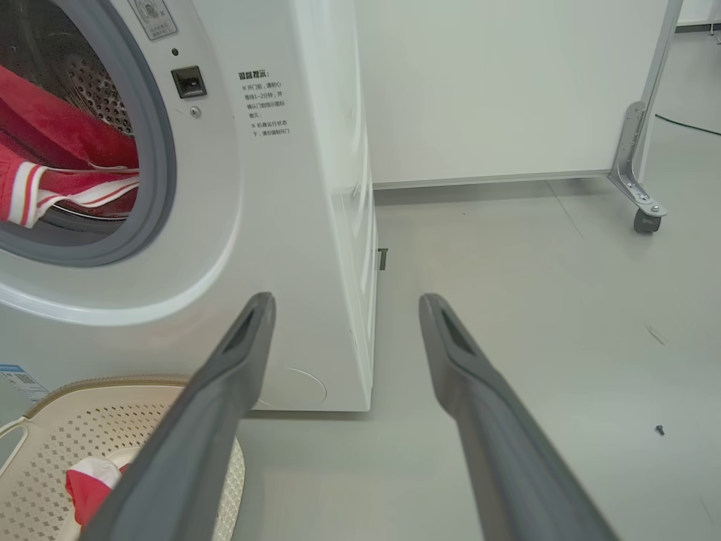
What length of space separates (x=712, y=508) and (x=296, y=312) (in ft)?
1.642

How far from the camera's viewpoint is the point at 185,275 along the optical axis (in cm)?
37.0

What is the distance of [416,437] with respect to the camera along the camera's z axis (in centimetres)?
49.5

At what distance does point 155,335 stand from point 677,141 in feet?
4.617

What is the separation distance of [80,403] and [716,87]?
2093 millimetres

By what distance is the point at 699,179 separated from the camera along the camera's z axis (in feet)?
3.074

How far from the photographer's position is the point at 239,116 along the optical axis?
0.251 metres

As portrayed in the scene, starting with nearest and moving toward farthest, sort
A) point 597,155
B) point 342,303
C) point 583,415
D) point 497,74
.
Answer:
point 342,303 < point 583,415 < point 497,74 < point 597,155

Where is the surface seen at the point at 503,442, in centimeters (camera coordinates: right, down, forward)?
(2.5, 3.0, 6.6)

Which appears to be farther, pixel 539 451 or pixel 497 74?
pixel 497 74

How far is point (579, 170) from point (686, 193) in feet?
0.894

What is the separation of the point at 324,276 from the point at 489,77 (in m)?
0.621

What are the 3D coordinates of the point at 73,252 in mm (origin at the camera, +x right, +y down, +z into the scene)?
(-301, -18, 363)

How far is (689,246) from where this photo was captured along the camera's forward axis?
0.754 metres

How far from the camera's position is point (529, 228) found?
0.849 metres

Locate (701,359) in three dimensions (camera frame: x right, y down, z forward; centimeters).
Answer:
(49.5, 12.9, 56.0)

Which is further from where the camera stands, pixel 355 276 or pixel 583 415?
pixel 583 415

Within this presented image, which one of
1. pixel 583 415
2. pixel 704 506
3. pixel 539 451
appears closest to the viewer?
pixel 539 451

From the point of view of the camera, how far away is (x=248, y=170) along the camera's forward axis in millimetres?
277

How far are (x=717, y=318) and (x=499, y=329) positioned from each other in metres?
0.340

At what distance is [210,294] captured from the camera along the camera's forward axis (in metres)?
0.364

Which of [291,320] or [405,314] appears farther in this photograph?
[405,314]

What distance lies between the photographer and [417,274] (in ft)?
2.485
